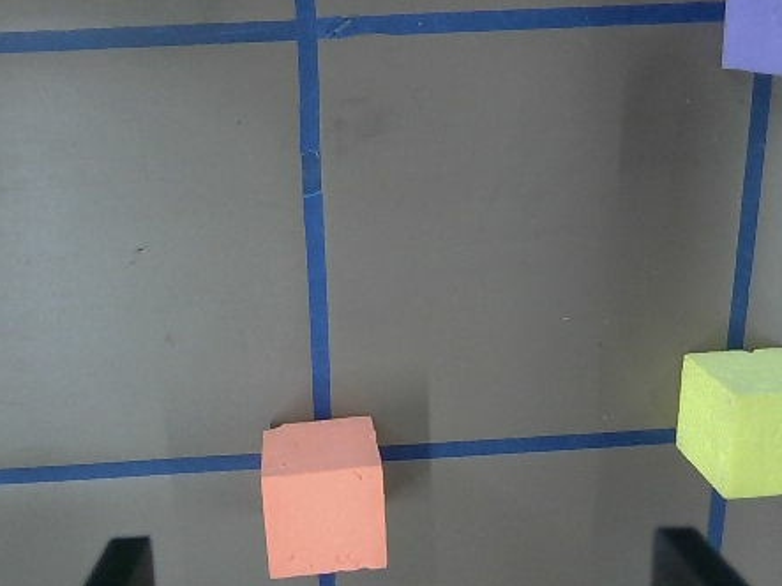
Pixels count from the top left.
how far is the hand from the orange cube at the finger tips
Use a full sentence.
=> The distance separating the orange cube from the fingertips is 255 mm.
